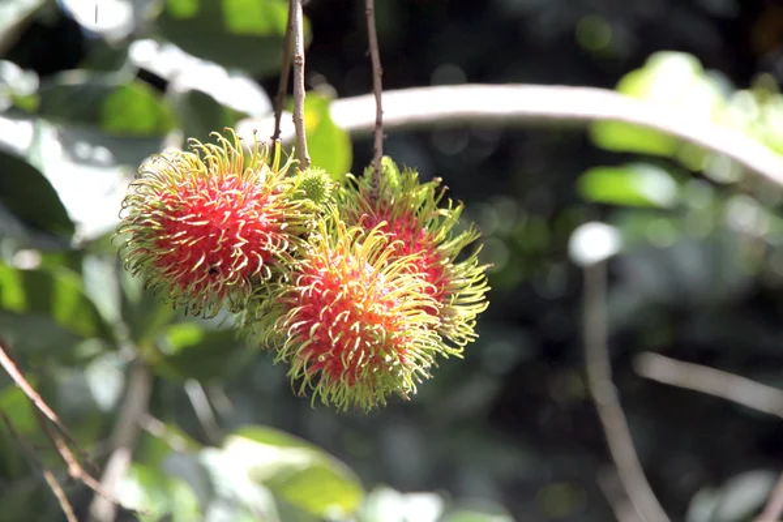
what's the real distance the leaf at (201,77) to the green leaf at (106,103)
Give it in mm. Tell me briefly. 52 millimeters
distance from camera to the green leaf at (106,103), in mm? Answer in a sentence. It's roughly 618 millimeters from the lens.
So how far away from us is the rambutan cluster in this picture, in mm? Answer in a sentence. I'd estimate 497 millimeters.
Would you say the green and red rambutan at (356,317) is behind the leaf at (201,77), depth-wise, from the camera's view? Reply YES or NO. NO.
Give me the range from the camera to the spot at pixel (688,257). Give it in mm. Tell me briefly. Depth: 843 millimeters.
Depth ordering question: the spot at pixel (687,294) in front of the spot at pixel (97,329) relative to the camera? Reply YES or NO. NO.
